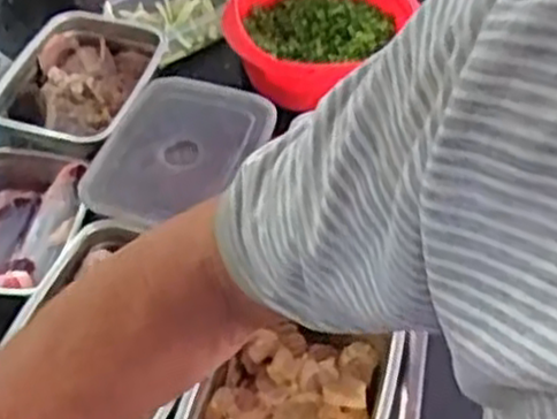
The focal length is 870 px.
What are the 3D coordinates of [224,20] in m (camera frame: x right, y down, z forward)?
(-0.063, -0.223, 1.014)

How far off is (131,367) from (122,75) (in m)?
0.61

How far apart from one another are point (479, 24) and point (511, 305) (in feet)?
0.29

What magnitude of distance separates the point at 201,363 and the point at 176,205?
34.7 centimetres

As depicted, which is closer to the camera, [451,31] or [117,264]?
[451,31]

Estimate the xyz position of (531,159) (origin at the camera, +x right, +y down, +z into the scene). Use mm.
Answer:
(75, -15, 267)

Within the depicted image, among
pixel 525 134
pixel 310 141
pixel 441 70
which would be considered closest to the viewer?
pixel 525 134

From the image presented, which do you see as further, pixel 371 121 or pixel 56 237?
pixel 56 237

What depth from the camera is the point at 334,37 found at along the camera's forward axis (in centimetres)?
103.5

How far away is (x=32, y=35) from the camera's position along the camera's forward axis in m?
0.97

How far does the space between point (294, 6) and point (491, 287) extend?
84.2cm

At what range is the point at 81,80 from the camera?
2.995ft

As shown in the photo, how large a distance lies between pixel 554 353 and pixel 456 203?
0.187 ft

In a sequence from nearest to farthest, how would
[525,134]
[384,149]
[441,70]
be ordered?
[525,134]
[441,70]
[384,149]

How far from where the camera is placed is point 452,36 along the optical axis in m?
0.29

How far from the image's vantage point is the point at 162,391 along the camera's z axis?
461 mm

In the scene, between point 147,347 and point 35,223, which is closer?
point 147,347

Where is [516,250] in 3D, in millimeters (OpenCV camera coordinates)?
(73, 12, 277)

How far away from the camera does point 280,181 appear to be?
39.4cm

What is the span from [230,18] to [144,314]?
0.64 m

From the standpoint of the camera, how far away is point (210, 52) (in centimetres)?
110.9

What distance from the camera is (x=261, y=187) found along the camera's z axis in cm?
40.2

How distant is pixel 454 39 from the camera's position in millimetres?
289
